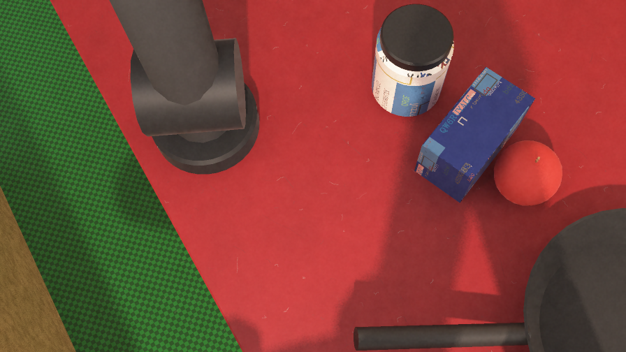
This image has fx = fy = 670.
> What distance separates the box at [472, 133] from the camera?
About 696 millimeters.
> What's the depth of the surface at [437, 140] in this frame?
About 694 millimeters from the camera.
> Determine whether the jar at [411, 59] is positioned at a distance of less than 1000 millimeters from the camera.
Yes
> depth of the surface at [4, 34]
It's roughly 1742 millimeters from the lens.
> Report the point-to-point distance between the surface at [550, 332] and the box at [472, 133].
I'd say 219 millimeters.
